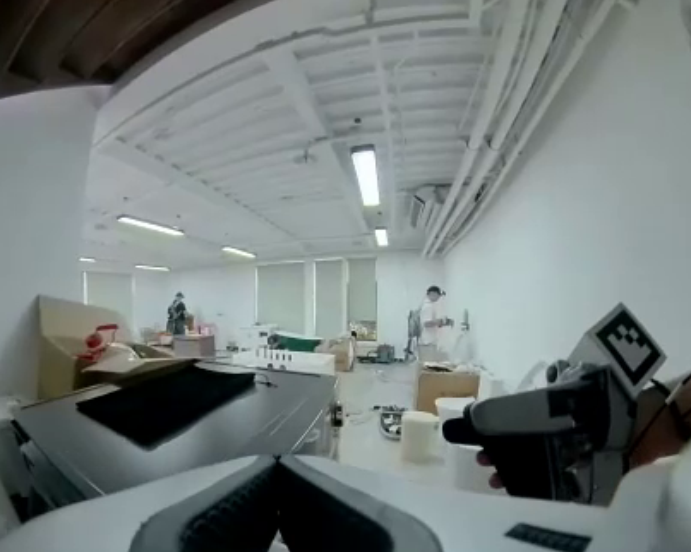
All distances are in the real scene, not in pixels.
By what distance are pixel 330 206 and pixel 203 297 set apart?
3.332 meters

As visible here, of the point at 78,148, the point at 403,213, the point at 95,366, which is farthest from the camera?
the point at 403,213

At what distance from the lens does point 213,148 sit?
2266mm

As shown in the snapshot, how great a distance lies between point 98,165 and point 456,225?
15.539 feet

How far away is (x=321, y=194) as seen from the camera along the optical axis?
143.21 inches

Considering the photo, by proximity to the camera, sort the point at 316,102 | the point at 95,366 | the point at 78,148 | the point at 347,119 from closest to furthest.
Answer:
the point at 95,366, the point at 78,148, the point at 316,102, the point at 347,119

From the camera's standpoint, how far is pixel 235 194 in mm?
3360

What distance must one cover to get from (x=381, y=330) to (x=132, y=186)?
477.3cm

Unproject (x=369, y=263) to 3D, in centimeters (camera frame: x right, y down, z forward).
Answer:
(47.3, -25.5, 525.9)

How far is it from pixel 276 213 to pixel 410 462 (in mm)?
3878

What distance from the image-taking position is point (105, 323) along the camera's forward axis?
104.2 centimetres

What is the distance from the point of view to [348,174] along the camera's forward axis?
2.850m

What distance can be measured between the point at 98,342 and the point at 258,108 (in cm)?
200.1

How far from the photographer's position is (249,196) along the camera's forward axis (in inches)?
137.22

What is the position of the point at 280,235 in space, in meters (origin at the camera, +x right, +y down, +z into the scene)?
(-1.187, -0.780, 4.793)

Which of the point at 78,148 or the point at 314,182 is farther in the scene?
the point at 314,182

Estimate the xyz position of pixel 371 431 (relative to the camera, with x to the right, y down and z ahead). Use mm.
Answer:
(355, 1672, 2566)

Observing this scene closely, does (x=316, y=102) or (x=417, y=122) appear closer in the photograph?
(x=316, y=102)

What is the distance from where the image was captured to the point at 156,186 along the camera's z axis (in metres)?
2.527

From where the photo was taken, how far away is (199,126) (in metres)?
1.907

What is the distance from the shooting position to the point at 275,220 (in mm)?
4507

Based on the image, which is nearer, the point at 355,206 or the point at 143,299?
the point at 355,206

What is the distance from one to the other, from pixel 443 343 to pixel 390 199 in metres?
2.294
